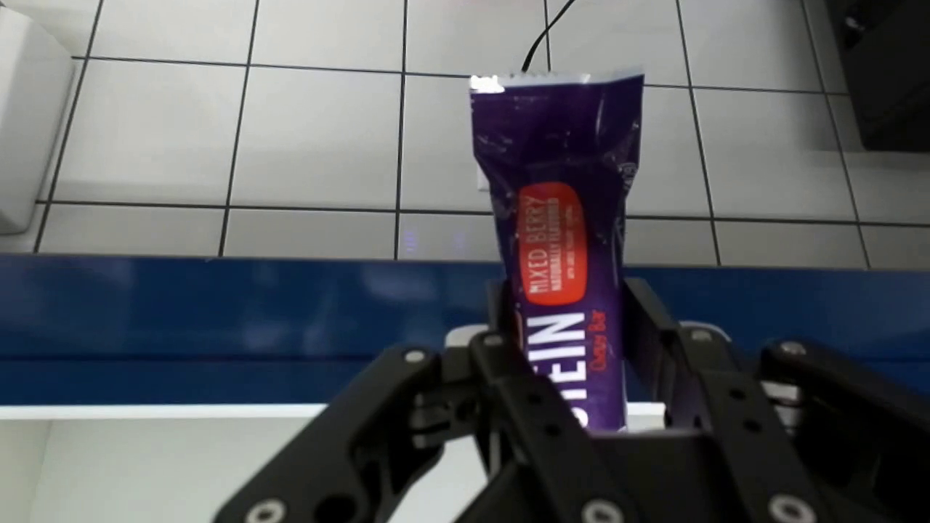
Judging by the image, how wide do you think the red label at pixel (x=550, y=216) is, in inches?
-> 0.7 in
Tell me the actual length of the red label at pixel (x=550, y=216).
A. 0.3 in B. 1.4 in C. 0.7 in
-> B
